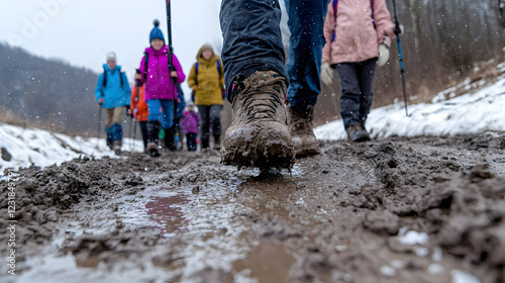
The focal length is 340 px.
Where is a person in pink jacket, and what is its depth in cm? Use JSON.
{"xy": [160, 89], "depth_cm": 410.7}
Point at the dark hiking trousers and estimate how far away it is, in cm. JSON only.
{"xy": [356, 90], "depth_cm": 324.5}
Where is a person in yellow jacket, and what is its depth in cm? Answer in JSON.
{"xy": [208, 93], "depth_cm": 458.2}
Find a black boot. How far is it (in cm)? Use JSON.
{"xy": [153, 138], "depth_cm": 399.1}
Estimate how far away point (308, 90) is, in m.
2.28
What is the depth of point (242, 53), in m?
1.73
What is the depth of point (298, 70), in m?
2.25
